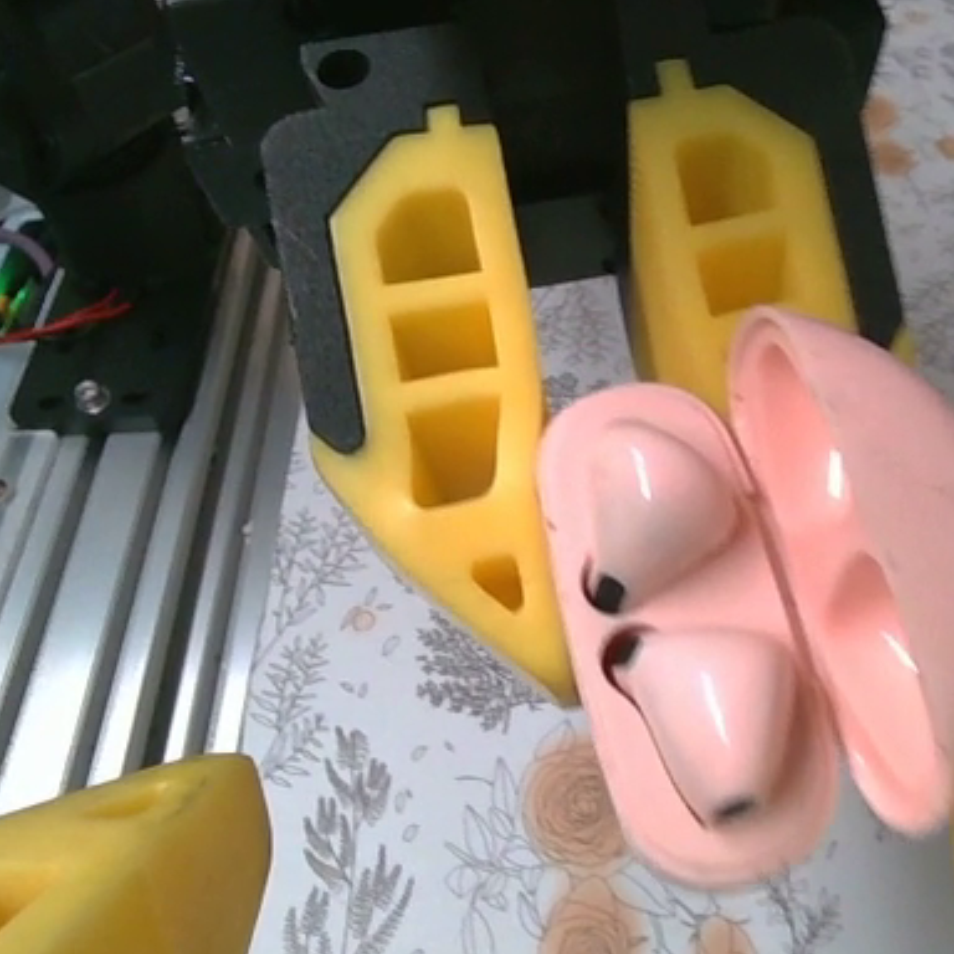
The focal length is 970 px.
Exercise: find the lateral displacement from the fingertips to the pink charging case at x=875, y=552. Use centimeters.

2.1 to the right

How much do I need to move up or down, in my own frame, to center the gripper on the pink charging case, in centimeters?

3.0 up

